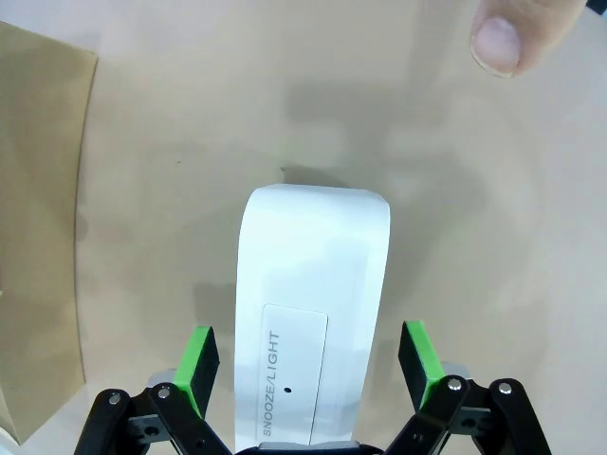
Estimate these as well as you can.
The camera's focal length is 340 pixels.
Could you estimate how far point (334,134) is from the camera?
Roughly 0.167 m.
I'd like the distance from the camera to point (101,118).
Close to 0.176 m.
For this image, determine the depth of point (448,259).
About 0.174 m from the camera.
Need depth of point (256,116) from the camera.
Depth: 0.169 m.
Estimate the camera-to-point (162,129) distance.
0.174 m.
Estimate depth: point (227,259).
0.186 m from the camera.
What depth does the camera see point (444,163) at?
0.165 m, roughly.
